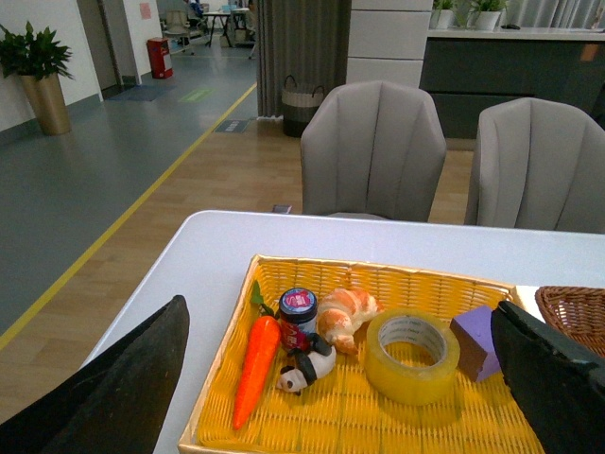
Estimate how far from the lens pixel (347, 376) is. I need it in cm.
approx. 46 centimeters
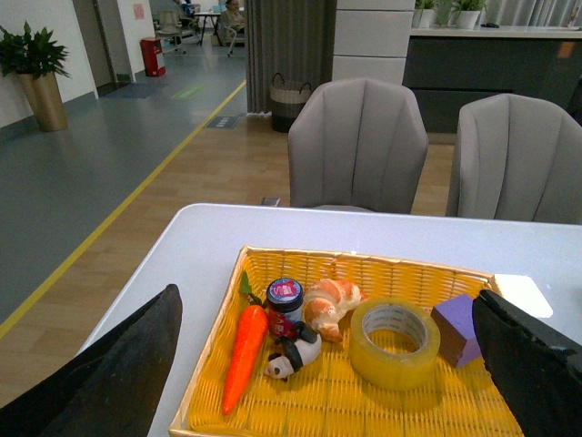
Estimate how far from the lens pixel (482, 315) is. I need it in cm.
approx. 9 centimeters
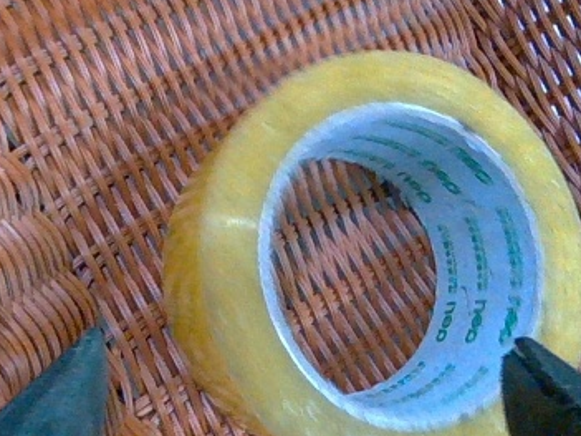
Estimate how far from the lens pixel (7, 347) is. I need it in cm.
approx. 13 centimeters
